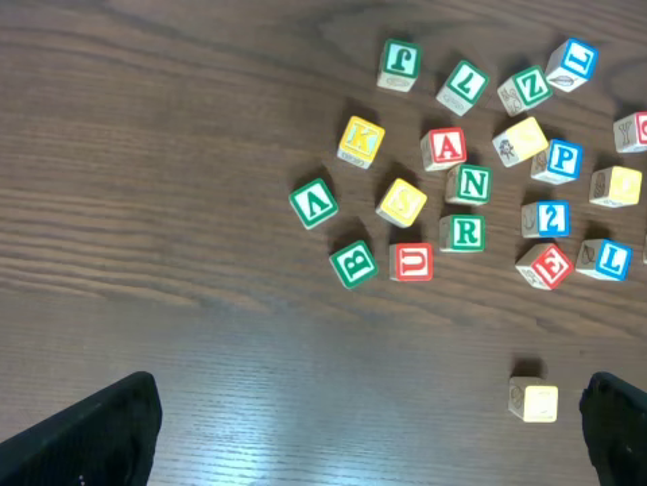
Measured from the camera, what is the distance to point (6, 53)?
1.250ft

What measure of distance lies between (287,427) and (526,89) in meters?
0.356

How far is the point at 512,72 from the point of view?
397 mm

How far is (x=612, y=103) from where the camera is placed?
399 mm

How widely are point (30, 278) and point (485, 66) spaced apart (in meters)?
0.432

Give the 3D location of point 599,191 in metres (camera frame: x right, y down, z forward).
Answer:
(0.254, -0.048, 0.379)

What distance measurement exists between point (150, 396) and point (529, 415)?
34.6 cm

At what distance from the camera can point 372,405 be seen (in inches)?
14.91

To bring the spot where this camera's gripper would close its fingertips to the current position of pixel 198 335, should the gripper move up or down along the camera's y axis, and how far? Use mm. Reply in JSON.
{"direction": "down", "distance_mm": 43}

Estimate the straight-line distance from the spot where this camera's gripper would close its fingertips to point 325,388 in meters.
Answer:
0.297

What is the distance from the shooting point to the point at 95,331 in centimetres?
37.3

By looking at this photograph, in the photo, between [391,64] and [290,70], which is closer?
[391,64]

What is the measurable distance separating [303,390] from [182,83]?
28.1 cm

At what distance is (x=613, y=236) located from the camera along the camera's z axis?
393mm

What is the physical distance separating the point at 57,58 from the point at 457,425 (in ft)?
1.518

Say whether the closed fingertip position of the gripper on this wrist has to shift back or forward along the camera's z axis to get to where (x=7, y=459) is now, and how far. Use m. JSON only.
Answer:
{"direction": "back", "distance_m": 0.030}

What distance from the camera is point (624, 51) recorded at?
0.402 meters

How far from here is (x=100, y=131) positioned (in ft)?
1.249

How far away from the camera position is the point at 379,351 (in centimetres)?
38.1

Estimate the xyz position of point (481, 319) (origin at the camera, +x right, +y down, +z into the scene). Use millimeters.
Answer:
(144, 69, 385)

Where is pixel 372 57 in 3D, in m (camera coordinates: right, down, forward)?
(0.045, -0.167, 0.392)

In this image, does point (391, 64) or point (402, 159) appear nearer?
point (391, 64)

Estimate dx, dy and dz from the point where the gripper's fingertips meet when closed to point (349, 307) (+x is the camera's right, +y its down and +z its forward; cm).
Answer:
(1.5, 2.2, 28.7)

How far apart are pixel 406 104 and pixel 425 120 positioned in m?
0.022
